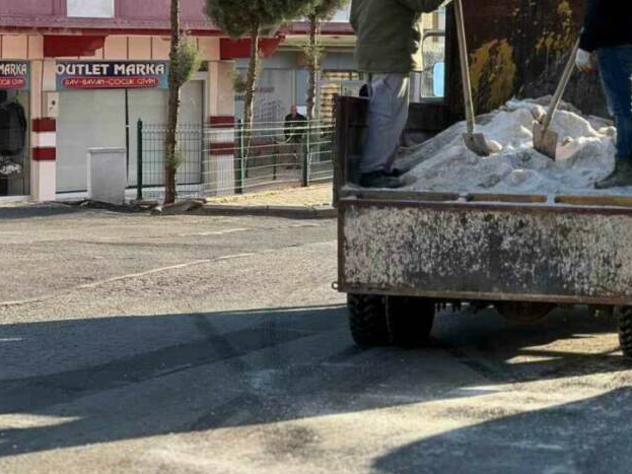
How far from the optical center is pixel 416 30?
11.4 m

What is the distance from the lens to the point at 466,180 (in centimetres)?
1086

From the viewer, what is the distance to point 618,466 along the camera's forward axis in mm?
7700

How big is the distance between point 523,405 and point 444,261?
52.7 inches

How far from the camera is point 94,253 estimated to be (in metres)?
17.8

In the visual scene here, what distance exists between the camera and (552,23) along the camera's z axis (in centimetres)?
1290

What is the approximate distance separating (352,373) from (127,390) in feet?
4.61

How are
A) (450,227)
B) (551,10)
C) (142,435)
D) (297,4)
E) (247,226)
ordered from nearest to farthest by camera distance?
(142,435)
(450,227)
(551,10)
(247,226)
(297,4)

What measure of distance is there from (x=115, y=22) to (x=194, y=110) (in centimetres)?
329

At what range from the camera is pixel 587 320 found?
12.8 metres

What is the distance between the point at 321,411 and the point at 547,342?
10.1ft

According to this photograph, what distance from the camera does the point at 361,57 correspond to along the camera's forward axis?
11.3m

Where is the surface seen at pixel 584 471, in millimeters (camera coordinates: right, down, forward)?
(1204, 1050, 7595)

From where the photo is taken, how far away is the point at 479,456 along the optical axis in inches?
312

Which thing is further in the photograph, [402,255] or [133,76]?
[133,76]

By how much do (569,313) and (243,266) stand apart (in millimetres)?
4376

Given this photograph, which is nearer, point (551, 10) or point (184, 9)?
point (551, 10)

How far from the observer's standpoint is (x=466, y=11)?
13.3 m

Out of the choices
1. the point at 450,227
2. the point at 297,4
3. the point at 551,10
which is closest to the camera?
the point at 450,227

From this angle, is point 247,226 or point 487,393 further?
point 247,226

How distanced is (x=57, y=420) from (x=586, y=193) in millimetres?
3534

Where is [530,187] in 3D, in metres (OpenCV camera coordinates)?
(1.33, -0.31, 10.53)

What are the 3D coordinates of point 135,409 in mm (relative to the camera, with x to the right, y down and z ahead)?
(-964, 921, 9110)
